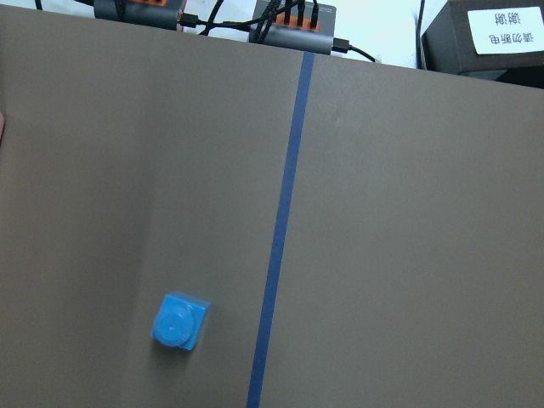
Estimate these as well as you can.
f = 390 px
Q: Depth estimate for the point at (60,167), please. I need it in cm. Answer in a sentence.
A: Looking through the camera, the point at (60,167) is about 33.2 cm away.
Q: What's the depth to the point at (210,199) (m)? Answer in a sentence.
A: The point at (210,199) is at a depth of 0.334 m.
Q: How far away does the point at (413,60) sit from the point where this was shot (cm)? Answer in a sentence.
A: Measured from the camera, the point at (413,60) is 47.2 cm away.
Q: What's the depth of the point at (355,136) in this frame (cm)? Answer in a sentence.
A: Looking through the camera, the point at (355,136) is about 34.8 cm away.
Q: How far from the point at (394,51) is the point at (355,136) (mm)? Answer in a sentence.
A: As the crow flies, the point at (355,136) to the point at (394,51) is 191 mm.
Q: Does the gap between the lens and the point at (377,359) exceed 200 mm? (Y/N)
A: Y
